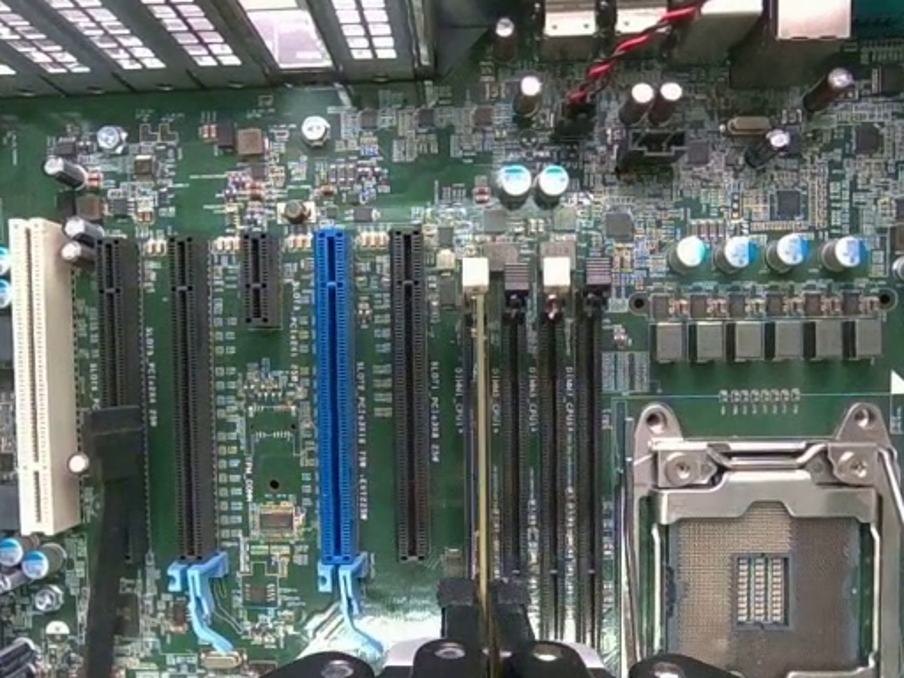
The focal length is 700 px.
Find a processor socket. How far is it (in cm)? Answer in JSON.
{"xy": [761, 567], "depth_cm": 19.0}
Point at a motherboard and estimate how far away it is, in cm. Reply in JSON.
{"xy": [274, 205], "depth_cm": 19.6}
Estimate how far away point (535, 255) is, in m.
0.192
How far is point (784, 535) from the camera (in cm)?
18.9
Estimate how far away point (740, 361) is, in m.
0.188
